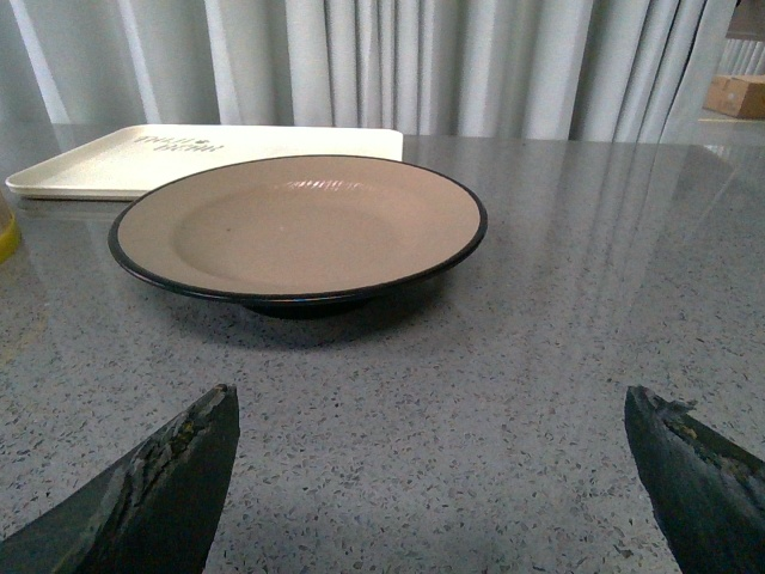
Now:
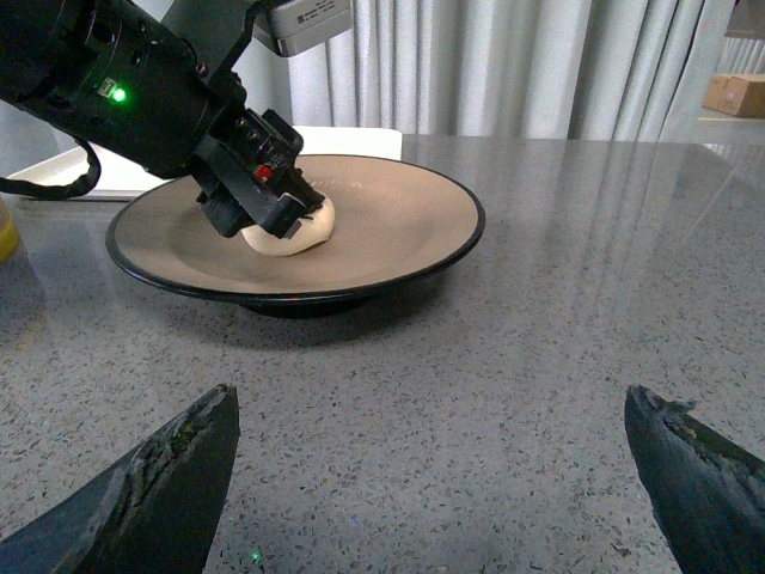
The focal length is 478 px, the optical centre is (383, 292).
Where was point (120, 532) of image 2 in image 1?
on the gripper
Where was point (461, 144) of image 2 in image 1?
[463, 144]
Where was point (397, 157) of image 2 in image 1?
[398, 157]
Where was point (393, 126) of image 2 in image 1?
[395, 126]
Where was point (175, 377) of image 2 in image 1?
[177, 377]
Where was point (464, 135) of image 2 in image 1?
[465, 136]
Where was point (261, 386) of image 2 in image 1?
[263, 387]
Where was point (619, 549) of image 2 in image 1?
[622, 550]
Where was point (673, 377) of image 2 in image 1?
[675, 378]
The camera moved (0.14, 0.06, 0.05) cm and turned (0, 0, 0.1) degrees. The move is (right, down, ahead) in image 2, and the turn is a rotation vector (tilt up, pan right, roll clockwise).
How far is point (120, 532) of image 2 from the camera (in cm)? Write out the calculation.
Same point in image 1: it moves with the camera, so can't triangulate
Estimated depth ≈ 6.4 cm
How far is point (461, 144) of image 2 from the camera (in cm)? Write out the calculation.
Same point in image 1: (463, 144)
Lens distortion: small
With the camera's turn undone = (463, 144) rotated by (0, 0, -0.1) degrees = (463, 144)
Disparity in x = 463 - 461 = 2 px, too small to triangulate
Estimated depth ≈ 65.0 cm
